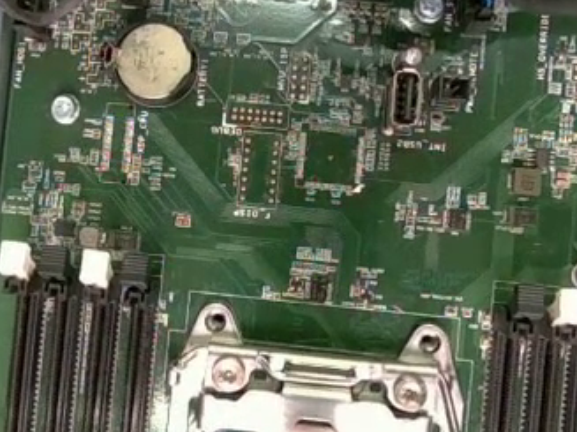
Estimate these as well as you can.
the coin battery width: 21 mm
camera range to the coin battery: 181 mm
